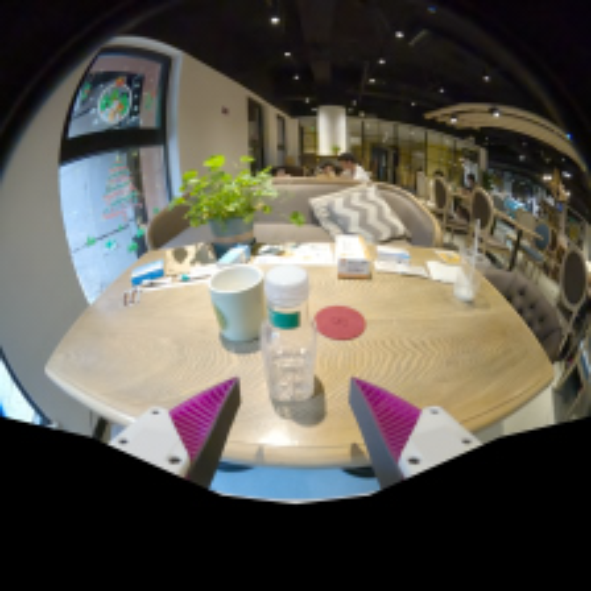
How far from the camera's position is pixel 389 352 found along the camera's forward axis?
0.327m

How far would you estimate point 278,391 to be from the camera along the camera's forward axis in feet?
0.839

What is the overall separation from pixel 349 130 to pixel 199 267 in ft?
20.565

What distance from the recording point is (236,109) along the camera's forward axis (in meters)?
2.370

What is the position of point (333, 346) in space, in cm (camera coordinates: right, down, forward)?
(5.8, 8.0, 34.4)

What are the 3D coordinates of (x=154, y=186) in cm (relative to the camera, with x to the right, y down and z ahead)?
(-115.7, -88.8, 146.1)

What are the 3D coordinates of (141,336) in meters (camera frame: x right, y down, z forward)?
(-0.293, 0.079, 0.360)

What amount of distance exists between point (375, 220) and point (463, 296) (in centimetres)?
94.1

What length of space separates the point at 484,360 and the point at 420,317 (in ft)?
0.513

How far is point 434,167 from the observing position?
15.579 feet

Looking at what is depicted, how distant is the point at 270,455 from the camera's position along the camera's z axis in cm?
20.5

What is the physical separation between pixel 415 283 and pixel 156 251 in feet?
2.815

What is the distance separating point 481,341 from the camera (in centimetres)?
31.9

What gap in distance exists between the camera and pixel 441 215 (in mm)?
2525

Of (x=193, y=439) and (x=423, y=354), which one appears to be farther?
(x=423, y=354)

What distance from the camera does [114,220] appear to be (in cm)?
108.3

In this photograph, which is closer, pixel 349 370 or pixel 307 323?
pixel 307 323

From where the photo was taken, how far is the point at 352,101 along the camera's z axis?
3.648m

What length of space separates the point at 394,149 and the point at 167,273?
21.271ft

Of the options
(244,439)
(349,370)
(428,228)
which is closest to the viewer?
(244,439)

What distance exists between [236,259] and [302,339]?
1.254 feet

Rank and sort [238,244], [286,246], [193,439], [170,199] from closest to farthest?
[193,439] < [238,244] < [286,246] < [170,199]

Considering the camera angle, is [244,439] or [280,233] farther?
[280,233]
